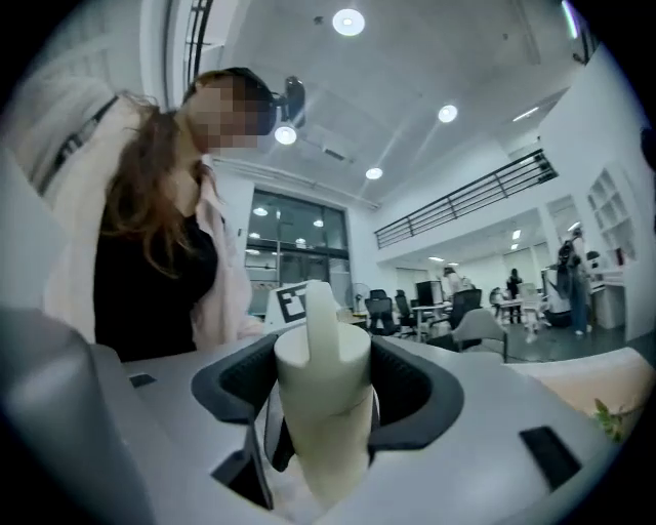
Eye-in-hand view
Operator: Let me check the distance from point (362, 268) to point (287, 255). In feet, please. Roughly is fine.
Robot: 9 ft.
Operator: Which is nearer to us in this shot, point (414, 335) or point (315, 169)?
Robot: Point (414, 335).
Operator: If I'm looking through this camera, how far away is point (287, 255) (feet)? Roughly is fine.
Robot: 16 ft.
